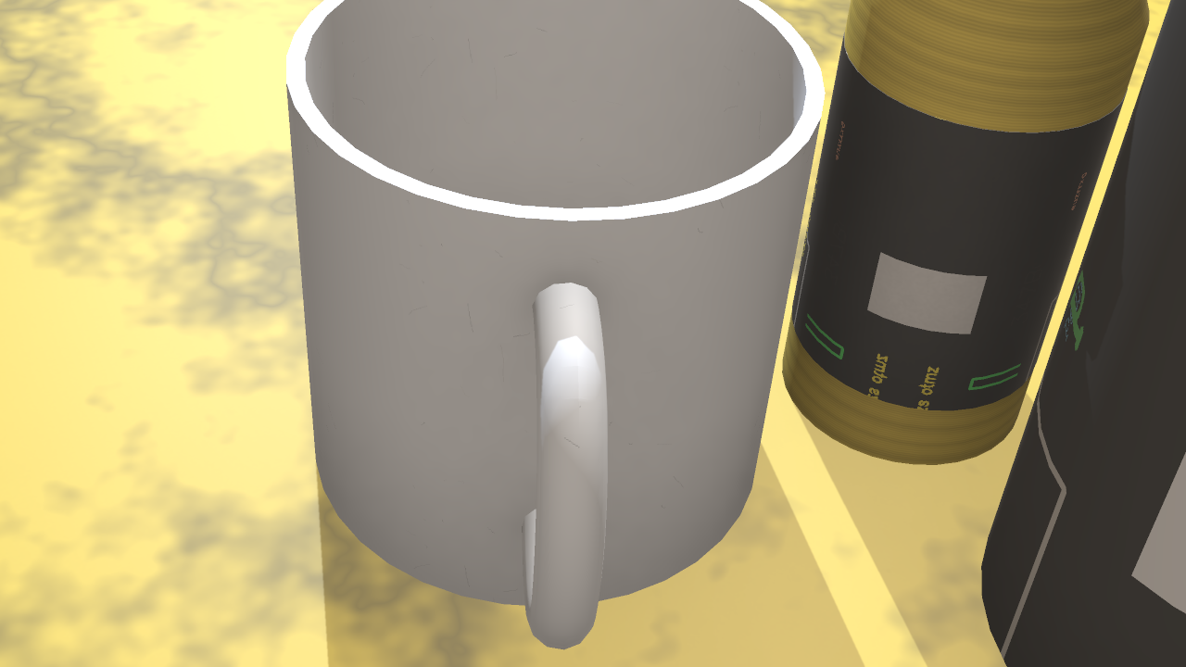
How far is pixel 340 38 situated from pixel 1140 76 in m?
0.261

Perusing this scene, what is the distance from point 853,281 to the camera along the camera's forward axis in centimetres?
28.5

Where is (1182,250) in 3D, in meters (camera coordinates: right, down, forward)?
(0.077, -0.011, 0.199)

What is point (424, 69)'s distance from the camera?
0.942ft

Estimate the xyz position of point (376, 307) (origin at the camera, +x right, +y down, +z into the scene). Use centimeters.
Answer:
(-3.4, -0.4, 23.7)

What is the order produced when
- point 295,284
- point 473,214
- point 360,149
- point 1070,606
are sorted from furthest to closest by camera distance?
1. point 295,284
2. point 360,149
3. point 1070,606
4. point 473,214

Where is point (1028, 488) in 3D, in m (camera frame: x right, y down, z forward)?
(0.071, 0.025, 0.249)

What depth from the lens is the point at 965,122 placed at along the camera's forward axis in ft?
0.833

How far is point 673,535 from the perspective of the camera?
269 millimetres

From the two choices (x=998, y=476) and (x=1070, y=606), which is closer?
(x=1070, y=606)

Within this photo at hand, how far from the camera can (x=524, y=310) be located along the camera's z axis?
227mm

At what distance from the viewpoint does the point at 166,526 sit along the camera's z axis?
11.00 inches

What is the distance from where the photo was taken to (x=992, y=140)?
0.255 m

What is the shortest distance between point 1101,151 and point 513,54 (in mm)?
110

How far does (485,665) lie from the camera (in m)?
0.260

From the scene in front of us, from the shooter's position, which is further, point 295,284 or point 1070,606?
point 295,284

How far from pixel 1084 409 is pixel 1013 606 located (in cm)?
4.5

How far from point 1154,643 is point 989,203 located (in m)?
0.080

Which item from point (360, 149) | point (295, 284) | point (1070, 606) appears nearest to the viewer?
point (1070, 606)

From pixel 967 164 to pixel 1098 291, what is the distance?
0.044m

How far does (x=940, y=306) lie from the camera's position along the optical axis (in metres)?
0.278

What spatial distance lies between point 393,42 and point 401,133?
2.1cm

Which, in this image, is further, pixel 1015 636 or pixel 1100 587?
pixel 1015 636
